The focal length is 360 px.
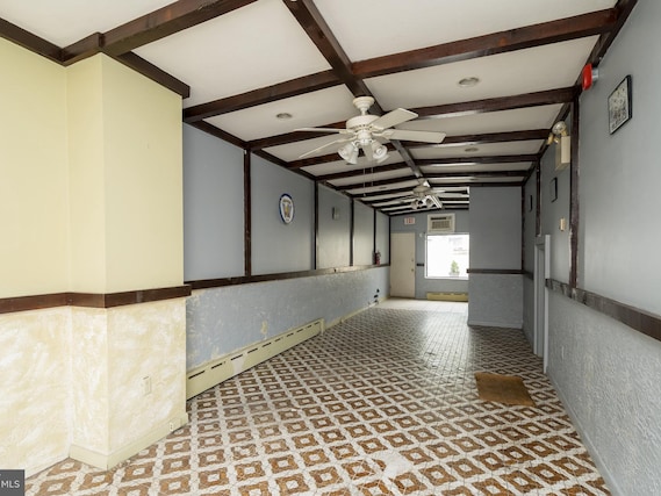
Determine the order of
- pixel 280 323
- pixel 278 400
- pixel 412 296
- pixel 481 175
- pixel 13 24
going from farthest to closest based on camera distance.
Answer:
pixel 412 296 → pixel 481 175 → pixel 280 323 → pixel 278 400 → pixel 13 24

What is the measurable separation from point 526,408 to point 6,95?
4.82 m

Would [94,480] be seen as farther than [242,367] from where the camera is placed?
No

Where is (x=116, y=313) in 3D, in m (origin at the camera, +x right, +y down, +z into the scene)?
(-1.50, 0.46, 2.43)

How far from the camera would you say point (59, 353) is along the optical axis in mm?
2440

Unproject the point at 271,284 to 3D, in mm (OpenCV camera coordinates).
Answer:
(-871, 524, 5147)

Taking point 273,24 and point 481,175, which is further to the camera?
point 481,175

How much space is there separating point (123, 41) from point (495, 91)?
306 cm

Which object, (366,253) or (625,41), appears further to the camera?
(366,253)

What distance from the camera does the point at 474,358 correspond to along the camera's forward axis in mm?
5055

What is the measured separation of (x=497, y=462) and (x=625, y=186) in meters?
1.99

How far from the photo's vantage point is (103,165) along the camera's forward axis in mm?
2379

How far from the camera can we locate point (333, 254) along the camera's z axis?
7541mm

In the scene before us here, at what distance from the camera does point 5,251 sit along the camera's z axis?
85.7 inches

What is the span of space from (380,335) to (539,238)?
2993 mm

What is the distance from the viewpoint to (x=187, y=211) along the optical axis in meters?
3.68

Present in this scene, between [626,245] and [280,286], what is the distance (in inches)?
162

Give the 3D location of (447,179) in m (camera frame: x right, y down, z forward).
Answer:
(2.25, -1.32, 6.95)

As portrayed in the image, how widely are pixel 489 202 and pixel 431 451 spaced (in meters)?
5.78

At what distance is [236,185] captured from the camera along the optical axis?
4.47m

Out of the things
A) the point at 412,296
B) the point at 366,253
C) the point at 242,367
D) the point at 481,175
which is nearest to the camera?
the point at 242,367

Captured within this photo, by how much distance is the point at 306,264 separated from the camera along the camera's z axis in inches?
247

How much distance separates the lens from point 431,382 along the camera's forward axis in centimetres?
406
